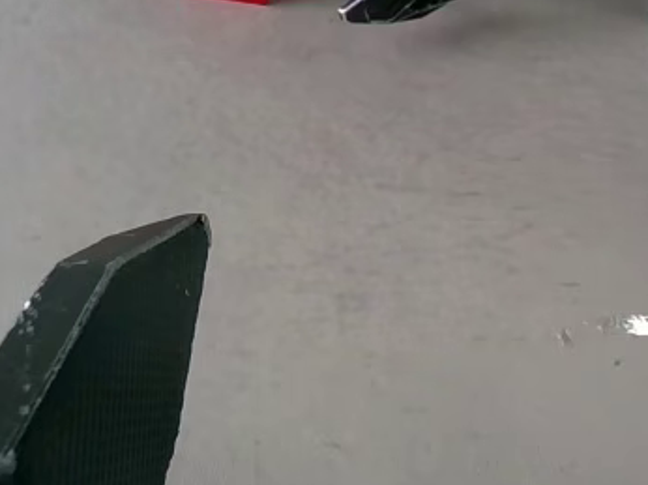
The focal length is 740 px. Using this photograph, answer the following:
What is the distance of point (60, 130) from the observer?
241 millimetres

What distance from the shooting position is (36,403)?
0.064 metres

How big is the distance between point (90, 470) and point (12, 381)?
12mm

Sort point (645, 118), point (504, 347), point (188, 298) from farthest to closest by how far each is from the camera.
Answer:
point (645, 118) → point (504, 347) → point (188, 298)

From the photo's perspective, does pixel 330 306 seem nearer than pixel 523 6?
Yes

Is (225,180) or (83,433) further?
(225,180)

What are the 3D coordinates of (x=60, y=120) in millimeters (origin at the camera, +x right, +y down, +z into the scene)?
(-84, -39, 244)

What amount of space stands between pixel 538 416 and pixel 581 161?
0.093 metres

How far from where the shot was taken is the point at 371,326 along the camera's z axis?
0.195m

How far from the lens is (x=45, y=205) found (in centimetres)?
22.1

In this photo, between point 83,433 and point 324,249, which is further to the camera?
point 324,249

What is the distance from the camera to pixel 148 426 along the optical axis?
0.083 meters

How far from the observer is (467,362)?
188 millimetres

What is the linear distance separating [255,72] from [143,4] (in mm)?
60

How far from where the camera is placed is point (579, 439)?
0.174 m

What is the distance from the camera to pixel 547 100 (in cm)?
25.2

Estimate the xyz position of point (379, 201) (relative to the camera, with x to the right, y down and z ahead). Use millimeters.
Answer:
(17, -13, 223)

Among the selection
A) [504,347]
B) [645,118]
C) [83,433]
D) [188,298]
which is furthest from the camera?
[645,118]

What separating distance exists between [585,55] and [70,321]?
24.4 cm

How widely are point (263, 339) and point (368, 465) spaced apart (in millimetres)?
42

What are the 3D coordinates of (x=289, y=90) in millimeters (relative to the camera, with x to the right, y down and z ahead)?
(-12, -52, 255)

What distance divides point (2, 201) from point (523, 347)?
0.501 ft

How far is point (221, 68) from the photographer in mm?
261
